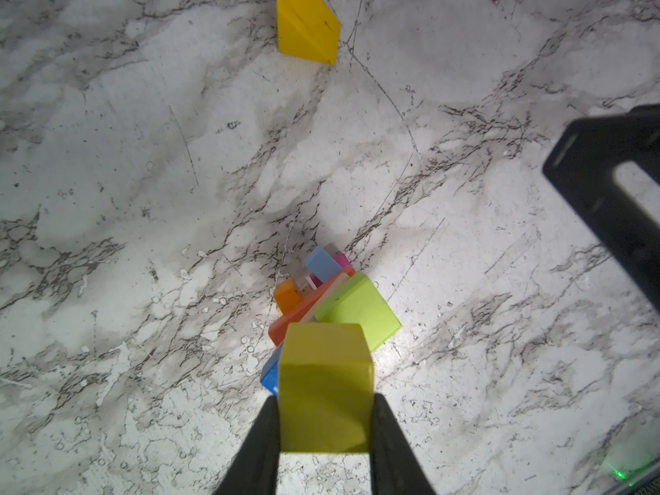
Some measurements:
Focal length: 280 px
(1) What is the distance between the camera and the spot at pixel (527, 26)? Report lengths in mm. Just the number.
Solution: 227
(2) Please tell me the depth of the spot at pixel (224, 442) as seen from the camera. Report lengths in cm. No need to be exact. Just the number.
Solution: 21
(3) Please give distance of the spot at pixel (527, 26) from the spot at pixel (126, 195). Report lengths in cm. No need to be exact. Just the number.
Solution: 33
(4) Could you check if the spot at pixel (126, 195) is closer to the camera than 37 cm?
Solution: Yes.
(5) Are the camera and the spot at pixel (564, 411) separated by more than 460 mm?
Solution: No.
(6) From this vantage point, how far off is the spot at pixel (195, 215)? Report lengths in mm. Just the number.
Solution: 197
